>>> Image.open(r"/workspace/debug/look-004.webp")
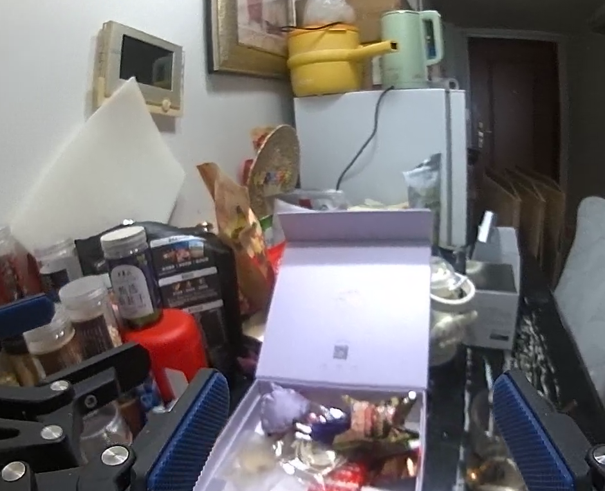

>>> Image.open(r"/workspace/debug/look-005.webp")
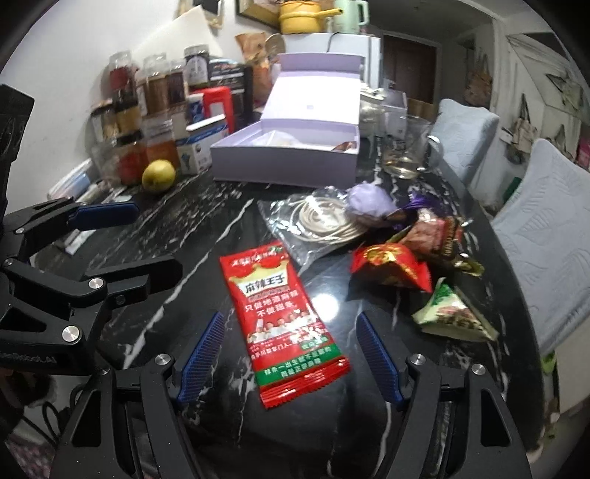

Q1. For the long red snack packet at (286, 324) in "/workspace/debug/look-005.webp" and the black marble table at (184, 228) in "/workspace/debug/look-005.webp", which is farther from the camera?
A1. The black marble table

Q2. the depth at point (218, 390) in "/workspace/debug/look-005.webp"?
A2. Around 4.7 inches

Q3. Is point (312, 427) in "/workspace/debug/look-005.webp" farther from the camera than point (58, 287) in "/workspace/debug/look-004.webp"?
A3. Nope

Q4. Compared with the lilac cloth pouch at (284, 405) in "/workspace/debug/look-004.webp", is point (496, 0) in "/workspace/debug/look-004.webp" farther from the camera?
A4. Yep

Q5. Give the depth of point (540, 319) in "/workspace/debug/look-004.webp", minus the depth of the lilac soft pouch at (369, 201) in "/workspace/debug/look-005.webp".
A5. 17.0 inches

